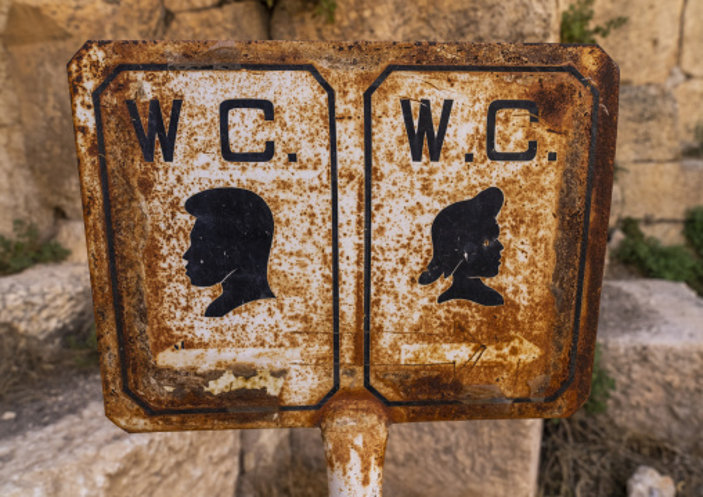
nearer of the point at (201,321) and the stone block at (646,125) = The point at (201,321)
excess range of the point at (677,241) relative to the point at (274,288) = 170.1cm
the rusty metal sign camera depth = 70.2cm
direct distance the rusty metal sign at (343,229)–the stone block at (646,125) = 194.4cm
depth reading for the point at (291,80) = 67.7cm
